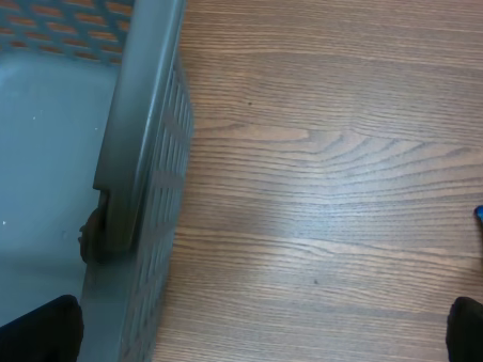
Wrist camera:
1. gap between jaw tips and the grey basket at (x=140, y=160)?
9.1 centimetres
